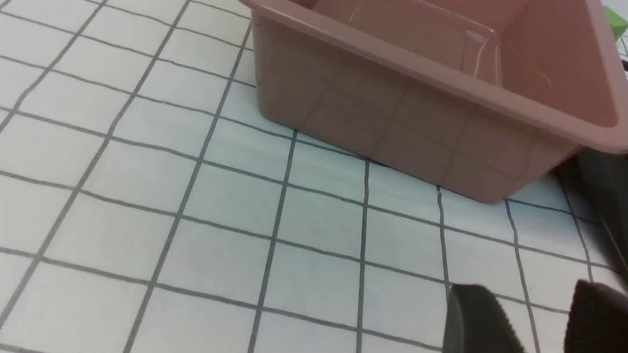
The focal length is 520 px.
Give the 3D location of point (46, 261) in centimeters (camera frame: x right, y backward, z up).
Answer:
(-11.1, -22.1, -3.6)

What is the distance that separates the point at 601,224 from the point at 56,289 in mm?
300

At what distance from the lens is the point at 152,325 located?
0.214 m

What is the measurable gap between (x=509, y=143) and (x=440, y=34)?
21.7 cm

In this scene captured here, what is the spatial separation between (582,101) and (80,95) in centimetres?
28.3

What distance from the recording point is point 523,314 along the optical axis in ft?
0.886

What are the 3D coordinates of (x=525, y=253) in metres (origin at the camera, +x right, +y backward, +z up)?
(0.123, -0.302, -0.045)

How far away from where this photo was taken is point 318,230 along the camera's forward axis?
27.2 centimetres

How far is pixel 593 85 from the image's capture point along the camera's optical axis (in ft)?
0.993

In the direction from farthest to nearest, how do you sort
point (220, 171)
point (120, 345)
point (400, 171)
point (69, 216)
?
point (400, 171) > point (220, 171) > point (69, 216) > point (120, 345)

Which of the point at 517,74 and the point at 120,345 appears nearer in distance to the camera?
the point at 120,345

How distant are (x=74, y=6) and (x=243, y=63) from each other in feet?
0.363

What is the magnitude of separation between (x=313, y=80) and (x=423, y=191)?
96 millimetres

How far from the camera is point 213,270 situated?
0.783ft

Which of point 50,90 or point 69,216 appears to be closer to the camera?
point 69,216

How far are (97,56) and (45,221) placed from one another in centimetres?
12.3

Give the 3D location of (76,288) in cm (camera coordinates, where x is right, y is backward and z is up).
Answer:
(-9.7, -21.6, -4.6)

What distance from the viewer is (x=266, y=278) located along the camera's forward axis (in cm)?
24.3

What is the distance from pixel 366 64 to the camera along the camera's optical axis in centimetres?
25.7

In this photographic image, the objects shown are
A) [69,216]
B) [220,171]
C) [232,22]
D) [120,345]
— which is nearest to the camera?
[120,345]

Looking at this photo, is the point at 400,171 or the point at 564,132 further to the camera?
the point at 400,171

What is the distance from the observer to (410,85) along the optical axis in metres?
0.259

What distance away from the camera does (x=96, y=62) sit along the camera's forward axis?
313 millimetres
